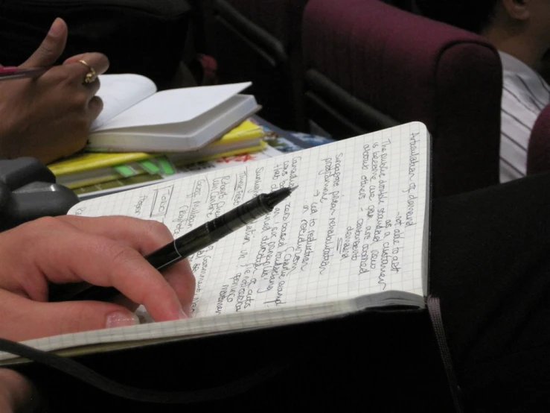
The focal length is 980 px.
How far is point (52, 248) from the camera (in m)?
0.507
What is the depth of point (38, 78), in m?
0.769
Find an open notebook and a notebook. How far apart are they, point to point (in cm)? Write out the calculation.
Open notebook: at (165, 115), depth ≈ 78.1 cm
Notebook: at (141, 160), depth ≈ 77.2 cm
Gap in the image plane ≈ 4.0 cm
Depth gap = 78.1 − 77.2 = 0.9 cm
Distance = √(gap in the image plane² + depth gap²) = √(4.0² + 0.9²) = 4.1 cm
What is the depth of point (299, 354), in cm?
46.3
